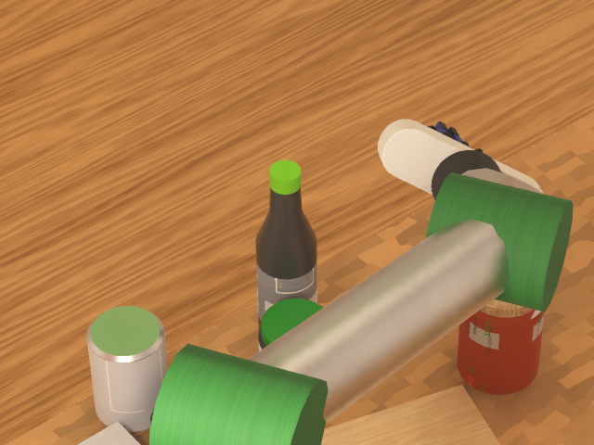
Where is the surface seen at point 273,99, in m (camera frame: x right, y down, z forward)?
(-0.039, -0.201, 3.271)

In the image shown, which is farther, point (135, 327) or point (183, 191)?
point (183, 191)

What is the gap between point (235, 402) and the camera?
4.335 ft

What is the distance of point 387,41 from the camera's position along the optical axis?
337.8 centimetres

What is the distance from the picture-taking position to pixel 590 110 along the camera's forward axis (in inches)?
127.70

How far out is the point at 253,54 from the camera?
3356mm

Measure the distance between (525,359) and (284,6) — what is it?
159.0 cm

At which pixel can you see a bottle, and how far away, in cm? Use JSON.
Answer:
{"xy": [285, 243], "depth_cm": 192.9}

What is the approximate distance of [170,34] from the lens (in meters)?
3.396

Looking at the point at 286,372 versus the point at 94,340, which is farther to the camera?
the point at 94,340

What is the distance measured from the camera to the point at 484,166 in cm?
162.9

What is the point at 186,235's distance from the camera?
3.043 metres

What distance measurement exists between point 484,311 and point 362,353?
0.536m

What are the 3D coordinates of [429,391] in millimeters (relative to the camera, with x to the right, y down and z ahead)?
(132, 169, 1999)

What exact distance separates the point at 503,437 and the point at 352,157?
1.257m

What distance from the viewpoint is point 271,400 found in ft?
4.328

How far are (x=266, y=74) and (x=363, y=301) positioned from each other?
6.280 ft

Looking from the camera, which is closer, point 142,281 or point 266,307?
point 266,307
